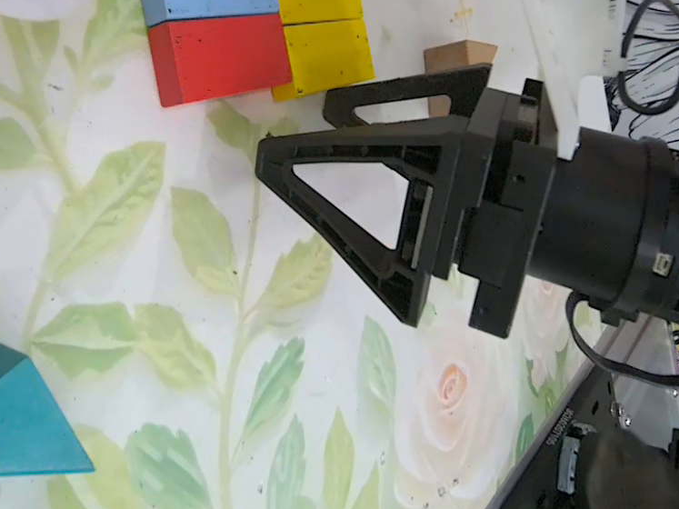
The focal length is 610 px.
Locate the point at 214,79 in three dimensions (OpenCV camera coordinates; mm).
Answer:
(-50, -65, 232)

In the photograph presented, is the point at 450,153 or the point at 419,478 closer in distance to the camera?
the point at 450,153

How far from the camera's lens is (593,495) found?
0.365 feet

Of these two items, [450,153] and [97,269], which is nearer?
[450,153]

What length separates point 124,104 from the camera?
219 mm

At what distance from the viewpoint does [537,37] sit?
0.661 ft

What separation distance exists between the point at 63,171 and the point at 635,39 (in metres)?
0.625

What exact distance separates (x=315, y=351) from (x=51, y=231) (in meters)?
0.139

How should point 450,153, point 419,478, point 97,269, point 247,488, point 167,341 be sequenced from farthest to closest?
point 419,478 > point 247,488 > point 167,341 > point 97,269 > point 450,153

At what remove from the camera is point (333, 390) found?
1.023ft

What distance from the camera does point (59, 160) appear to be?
0.663 feet

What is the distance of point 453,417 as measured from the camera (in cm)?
39.3

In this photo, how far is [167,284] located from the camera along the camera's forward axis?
0.238 metres

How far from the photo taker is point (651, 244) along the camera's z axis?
0.699 feet

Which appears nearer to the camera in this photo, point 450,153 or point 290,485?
point 450,153

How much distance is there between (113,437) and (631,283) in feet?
0.609

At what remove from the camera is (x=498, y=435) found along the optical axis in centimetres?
43.7

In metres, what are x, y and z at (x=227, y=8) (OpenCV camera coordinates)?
(-0.046, -0.094, 0.234)

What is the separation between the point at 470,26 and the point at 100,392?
1.048ft

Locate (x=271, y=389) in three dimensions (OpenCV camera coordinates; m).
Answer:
(-0.031, 0.052, 0.281)

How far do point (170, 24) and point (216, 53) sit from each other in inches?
0.88

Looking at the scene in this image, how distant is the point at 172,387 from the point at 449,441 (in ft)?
0.664

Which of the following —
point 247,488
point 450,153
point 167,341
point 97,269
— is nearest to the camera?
point 450,153
